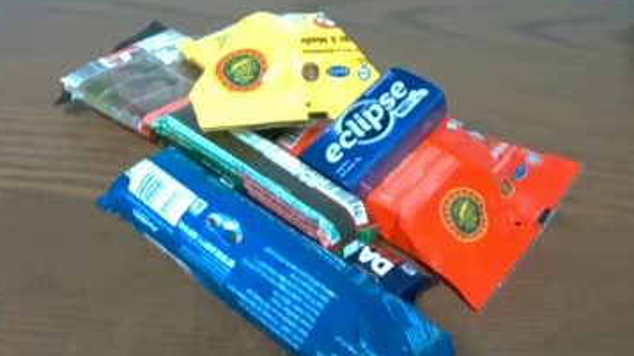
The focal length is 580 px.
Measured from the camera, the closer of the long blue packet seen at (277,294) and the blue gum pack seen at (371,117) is the long blue packet.
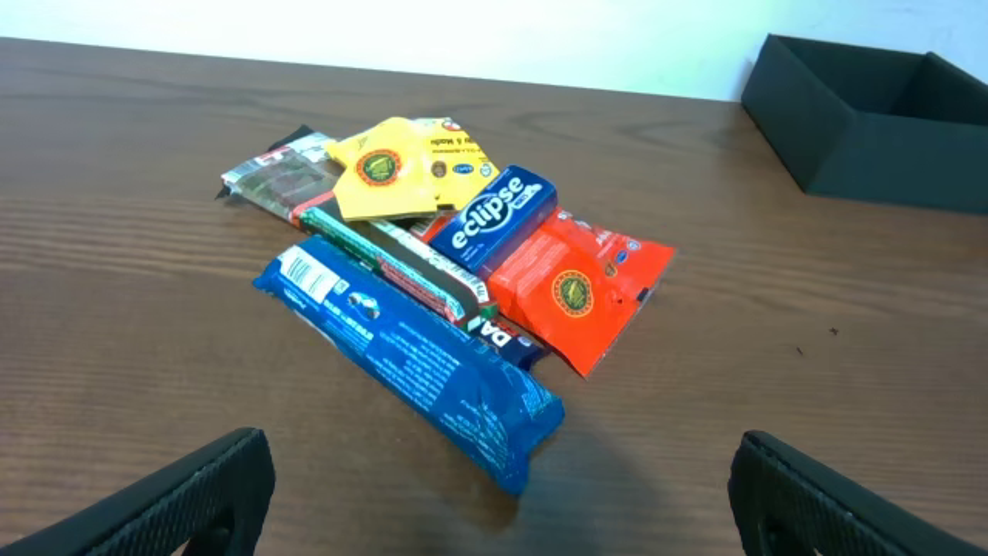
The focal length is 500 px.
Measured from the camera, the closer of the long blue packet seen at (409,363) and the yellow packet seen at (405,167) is the long blue packet.
